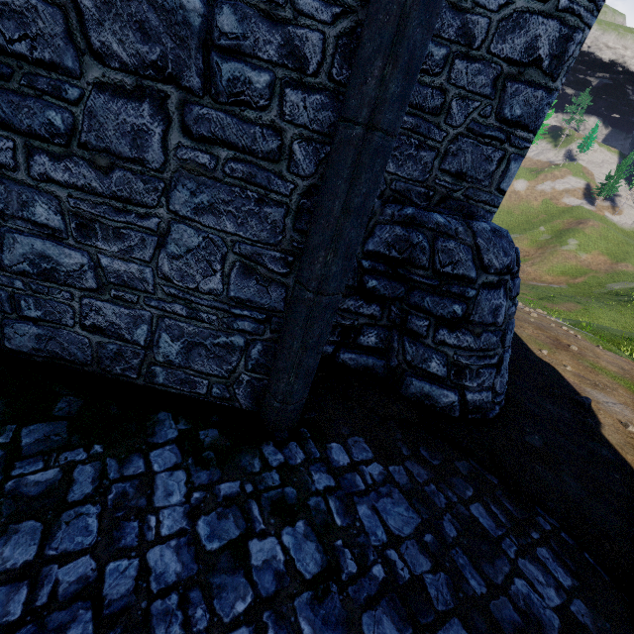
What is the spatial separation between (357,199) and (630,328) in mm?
45280

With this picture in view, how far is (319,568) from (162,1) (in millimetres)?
4425

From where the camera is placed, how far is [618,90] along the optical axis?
74.1 meters

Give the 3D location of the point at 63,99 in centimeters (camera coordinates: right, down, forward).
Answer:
(-197, -169, 246)

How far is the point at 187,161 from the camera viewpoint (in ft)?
8.64

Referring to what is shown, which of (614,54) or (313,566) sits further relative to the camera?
(614,54)

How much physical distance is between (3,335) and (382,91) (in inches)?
174

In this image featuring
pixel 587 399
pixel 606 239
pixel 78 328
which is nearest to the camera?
pixel 78 328

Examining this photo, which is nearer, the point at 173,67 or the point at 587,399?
the point at 173,67

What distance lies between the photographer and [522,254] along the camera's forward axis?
5412 cm

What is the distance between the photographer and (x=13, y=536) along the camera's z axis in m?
2.27

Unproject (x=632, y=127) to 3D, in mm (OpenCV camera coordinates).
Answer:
(78692, -47314, 79062)

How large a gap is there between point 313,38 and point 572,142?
10215cm

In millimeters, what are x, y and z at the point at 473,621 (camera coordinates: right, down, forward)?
(1282, 2504, 2605)

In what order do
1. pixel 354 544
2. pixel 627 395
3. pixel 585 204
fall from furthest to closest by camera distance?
pixel 585 204
pixel 627 395
pixel 354 544

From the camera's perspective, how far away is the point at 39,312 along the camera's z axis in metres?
3.31

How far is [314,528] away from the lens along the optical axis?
290 centimetres

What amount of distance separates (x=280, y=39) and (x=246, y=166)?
35.0 inches

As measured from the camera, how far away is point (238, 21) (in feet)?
7.30

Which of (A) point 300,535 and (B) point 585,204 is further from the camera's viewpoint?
(B) point 585,204

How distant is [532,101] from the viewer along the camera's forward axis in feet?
14.3

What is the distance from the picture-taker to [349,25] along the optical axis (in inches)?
87.4

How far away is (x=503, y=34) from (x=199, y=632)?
681 cm
